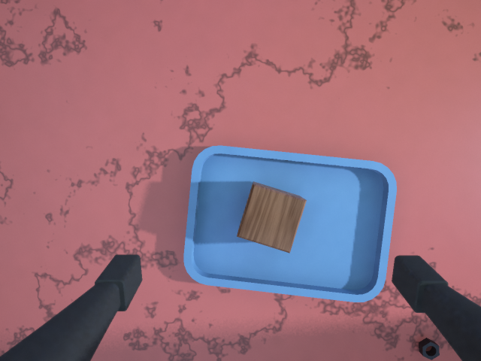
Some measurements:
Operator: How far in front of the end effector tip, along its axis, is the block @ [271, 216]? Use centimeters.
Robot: 8.9 centimeters.
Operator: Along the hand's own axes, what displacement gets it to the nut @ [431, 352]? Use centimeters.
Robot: Right by 14.1 centimeters; down by 13.1 centimeters; forward by 9.7 centimeters.
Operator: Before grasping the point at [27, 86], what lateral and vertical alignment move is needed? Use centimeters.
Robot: Left by 18.7 centimeters; up by 7.5 centimeters.
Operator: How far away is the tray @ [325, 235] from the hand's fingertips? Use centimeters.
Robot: 13.9 centimeters.
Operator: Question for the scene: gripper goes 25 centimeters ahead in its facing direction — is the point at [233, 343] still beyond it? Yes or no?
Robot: No.
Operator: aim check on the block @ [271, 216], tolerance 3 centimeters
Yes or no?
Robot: Yes.
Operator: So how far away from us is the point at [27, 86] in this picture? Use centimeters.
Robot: 27.5 centimeters.
